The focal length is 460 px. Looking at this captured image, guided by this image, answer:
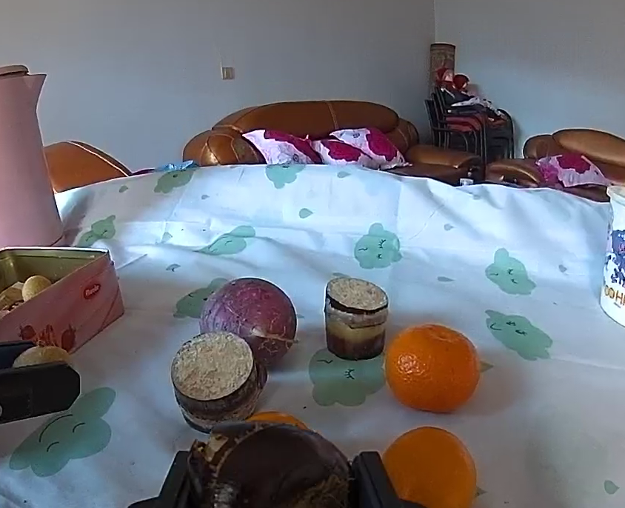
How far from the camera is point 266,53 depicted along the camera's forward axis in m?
3.09

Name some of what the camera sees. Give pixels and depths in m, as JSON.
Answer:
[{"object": "dark brown fruit", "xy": [276, 506], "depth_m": 0.084}]

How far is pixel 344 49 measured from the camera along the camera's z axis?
357.1cm

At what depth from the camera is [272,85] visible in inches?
125.27

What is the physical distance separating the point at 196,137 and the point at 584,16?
11.538ft

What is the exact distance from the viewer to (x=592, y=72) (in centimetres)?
327.5

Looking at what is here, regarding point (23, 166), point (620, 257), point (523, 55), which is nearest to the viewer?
point (620, 257)

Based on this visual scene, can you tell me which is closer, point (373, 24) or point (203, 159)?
point (203, 159)

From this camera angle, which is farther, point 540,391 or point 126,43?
point 126,43

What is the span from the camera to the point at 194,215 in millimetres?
476

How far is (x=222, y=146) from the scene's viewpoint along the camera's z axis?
2604 millimetres

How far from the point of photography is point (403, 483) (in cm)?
13.6

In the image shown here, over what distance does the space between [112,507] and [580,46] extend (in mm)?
4516

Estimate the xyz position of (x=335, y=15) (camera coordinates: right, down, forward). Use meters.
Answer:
(0.227, -2.014, 3.430)

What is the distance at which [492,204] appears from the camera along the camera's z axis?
0.41 m

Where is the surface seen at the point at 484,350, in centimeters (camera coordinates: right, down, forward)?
(10.2, 5.3, 25.0)

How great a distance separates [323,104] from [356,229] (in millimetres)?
3043

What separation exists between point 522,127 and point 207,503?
14.937 feet
